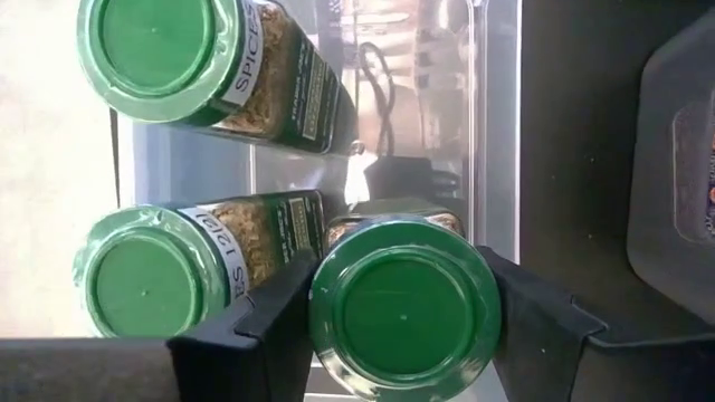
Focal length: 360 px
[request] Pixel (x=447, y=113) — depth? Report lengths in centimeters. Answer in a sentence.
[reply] Pixel (x=447, y=113) sits about 18.0 cm away.
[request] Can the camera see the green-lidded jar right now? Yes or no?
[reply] Yes.
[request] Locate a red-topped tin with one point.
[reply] I don't see any red-topped tin in this image.
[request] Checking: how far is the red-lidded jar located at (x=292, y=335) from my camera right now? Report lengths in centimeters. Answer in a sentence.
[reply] This photo doesn't show any red-lidded jar.
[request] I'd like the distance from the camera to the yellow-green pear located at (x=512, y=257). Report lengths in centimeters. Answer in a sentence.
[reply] I can't see the yellow-green pear here.
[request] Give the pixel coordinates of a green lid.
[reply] (x=325, y=313)
